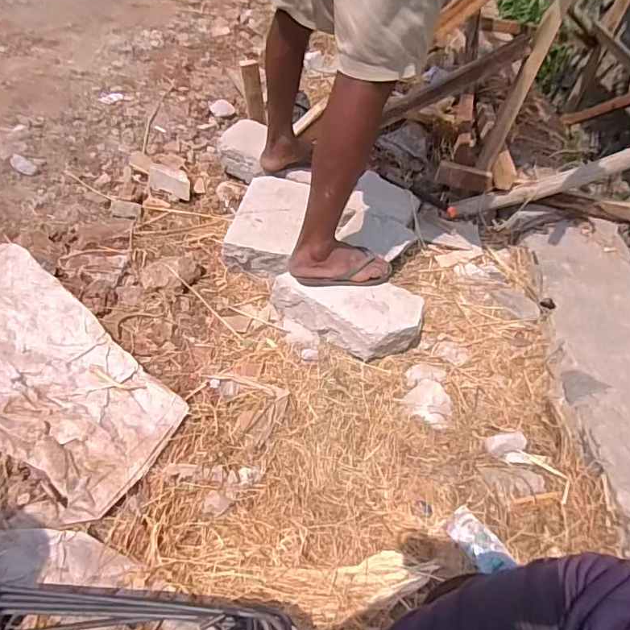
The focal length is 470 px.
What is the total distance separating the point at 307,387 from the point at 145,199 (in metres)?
0.801

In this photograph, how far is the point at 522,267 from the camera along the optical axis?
1.380m

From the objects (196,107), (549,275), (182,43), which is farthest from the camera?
(182,43)

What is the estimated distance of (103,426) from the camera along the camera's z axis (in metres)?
0.846

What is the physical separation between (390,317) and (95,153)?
1.171 meters

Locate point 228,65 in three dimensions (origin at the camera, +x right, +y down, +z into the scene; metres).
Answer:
(-0.408, -1.172, 2.215)

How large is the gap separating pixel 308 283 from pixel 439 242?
0.551 m

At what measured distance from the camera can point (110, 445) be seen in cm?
83.4

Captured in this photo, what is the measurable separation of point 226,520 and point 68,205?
1039mm

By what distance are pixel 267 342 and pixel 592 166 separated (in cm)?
114.4

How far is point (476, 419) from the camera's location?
987mm

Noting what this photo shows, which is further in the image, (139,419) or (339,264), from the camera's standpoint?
(339,264)

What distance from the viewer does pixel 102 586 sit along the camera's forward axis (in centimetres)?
69.5

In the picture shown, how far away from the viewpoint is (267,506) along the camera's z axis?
783 mm

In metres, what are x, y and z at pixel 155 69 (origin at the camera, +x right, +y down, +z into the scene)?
(-0.729, -1.116, 2.137)

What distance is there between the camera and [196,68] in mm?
2168

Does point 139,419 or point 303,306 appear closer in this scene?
point 139,419

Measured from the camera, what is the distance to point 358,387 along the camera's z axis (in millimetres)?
973

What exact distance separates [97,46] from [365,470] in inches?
95.44

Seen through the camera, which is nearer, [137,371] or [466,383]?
[137,371]

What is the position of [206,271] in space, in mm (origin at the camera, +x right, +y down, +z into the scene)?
(-276, -112, 1199)

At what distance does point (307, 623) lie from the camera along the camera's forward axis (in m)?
0.659

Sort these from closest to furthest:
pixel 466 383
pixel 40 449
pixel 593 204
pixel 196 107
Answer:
pixel 40 449
pixel 466 383
pixel 593 204
pixel 196 107
